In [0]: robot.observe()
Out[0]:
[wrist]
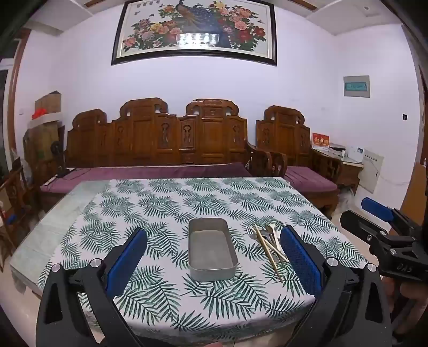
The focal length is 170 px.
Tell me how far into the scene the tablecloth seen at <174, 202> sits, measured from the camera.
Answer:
0.715 m.
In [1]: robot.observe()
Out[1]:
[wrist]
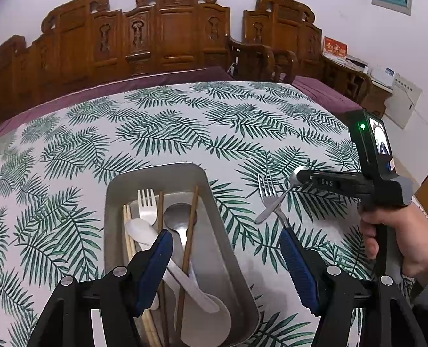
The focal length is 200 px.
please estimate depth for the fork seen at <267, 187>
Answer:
0.299 m.
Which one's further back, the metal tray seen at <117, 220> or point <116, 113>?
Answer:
Point <116, 113>.
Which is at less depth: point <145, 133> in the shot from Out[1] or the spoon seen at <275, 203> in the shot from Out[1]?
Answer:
The spoon seen at <275, 203> in the shot from Out[1].
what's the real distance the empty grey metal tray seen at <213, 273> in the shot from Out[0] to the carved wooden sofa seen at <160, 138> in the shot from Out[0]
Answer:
1.433 m.
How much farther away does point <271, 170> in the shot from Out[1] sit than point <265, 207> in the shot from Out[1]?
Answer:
0.058 m.
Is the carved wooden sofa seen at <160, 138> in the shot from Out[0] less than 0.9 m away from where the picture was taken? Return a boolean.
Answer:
False
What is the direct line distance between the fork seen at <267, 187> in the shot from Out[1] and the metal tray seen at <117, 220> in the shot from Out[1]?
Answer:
0.223 m.
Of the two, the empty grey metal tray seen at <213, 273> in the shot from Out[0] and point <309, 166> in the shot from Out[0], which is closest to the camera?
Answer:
The empty grey metal tray seen at <213, 273> in the shot from Out[0].
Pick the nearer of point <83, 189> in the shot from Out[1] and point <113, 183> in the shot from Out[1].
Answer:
Point <113, 183> in the shot from Out[1].
